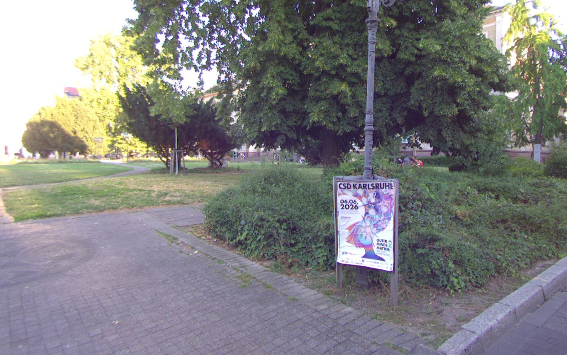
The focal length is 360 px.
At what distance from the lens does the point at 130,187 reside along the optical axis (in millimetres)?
12365

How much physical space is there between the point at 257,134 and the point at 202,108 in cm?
970

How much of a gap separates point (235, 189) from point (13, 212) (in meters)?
5.99

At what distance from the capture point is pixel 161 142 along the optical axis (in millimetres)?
21785

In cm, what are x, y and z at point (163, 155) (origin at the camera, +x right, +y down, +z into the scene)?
(-760, -138, 2313)

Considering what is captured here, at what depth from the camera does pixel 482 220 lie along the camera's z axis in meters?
5.88

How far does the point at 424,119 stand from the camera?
488 inches

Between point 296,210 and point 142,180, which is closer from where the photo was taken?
point 296,210

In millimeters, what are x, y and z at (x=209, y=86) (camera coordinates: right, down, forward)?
(-2826, -3367, 13879)

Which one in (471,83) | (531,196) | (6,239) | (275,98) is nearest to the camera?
(6,239)

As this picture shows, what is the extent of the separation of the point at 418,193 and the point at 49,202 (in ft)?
29.9

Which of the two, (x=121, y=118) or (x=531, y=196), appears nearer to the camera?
(x=531, y=196)

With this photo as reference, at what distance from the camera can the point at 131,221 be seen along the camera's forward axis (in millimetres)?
7702

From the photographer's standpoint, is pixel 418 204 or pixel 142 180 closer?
pixel 418 204

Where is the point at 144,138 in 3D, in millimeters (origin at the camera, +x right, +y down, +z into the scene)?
(-7730, -2124, 20355)

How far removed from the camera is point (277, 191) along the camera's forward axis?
587 centimetres

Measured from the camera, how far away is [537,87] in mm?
34352

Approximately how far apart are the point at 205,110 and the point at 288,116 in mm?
12093

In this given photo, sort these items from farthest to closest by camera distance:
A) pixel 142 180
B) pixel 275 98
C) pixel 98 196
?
pixel 142 180, pixel 275 98, pixel 98 196

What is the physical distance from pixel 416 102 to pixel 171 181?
31.5 ft

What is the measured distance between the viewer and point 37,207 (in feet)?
29.5

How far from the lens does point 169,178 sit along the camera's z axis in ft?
51.7

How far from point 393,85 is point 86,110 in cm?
8576
